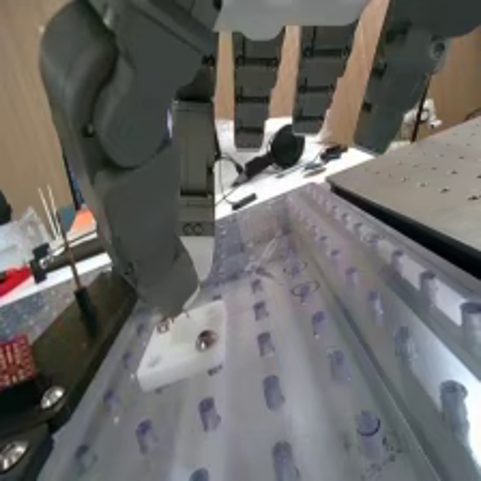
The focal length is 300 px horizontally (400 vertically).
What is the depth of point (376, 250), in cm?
16.3
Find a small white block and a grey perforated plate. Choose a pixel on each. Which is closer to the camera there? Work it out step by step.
Small white block: pixel (179, 348), depth ≈ 13.3 cm
Grey perforated plate: pixel (434, 177), depth ≈ 23.3 cm
Compare the depths: 13.3 < 23.3
Closer to the camera: small white block
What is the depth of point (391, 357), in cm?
10.0
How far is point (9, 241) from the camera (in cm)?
120.8
